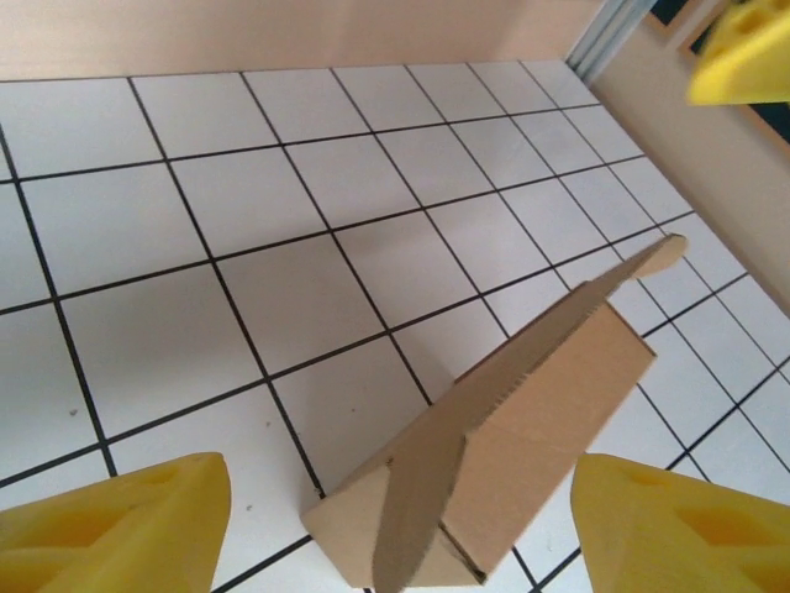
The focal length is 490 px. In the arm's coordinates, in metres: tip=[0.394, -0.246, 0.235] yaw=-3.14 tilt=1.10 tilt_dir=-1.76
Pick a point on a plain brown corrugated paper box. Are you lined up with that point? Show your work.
Plain brown corrugated paper box: pixel (484, 484)
Spot straight below the gripper: (253, 577)
Error right in the image: about 0.062 m
Error up in the image: about 0.021 m
Image right, in the arm's axes = (cos(yaw), sin(yaw)) = (cos(-3.14), sin(-3.14)) = (-1.000, -0.002)
Image up, in the arm's axes = (-sin(yaw), cos(yaw)) = (0.002, -1.000)
Move = error right * image right + error up * image up = 0.062 * (-1.000, -0.002) + 0.021 * (0.002, -1.000) = (-0.062, -0.021) m
New position = tip + move = (0.394, -0.246) + (-0.062, -0.021) = (0.332, -0.267) m
Length of the move = sqrt((-0.062)^2 + (-0.021)^2) = 0.065 m
Lined up (within 0.02 m)? 0.065 >= 0.02, so no
